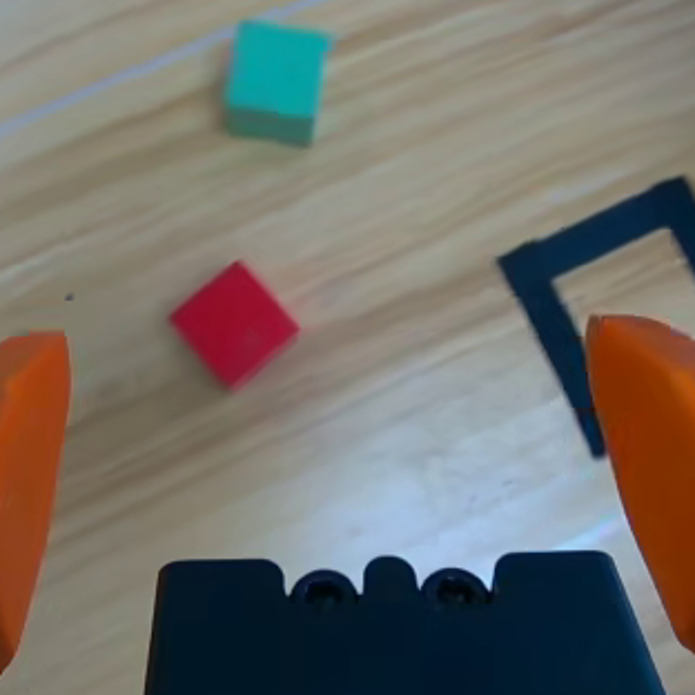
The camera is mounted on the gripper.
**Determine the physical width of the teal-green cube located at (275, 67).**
3.9 cm

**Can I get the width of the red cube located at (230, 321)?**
4.0 cm

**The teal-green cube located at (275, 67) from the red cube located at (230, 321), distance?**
11.3 cm

